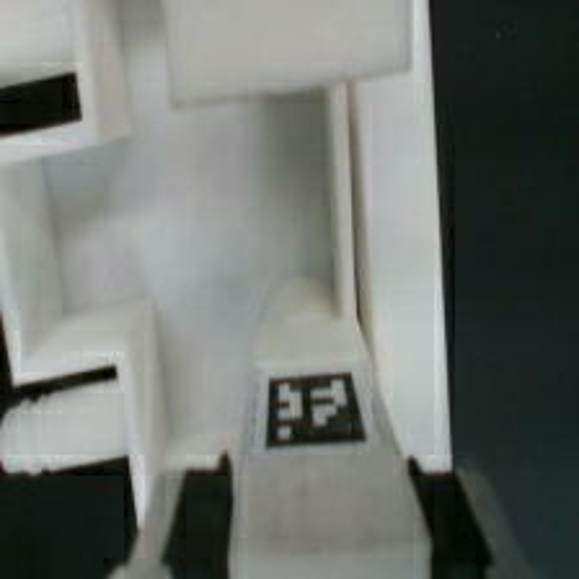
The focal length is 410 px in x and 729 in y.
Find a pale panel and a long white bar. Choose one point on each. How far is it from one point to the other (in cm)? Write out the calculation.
Pale panel: at (259, 208), depth ~ 13.9 cm
Long white bar: at (389, 259), depth ~ 11.6 cm
Gap in the image plane ~ 4.0 cm
Depth gap = 13.9 - 11.6 = 2.3 cm
Distance = sqrt(gap in the image plane**2 + depth gap**2) = sqrt(4.0**2 + 2.3**2) = 4.6 cm
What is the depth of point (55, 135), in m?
0.109
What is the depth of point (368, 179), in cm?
11.2
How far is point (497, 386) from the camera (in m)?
0.152
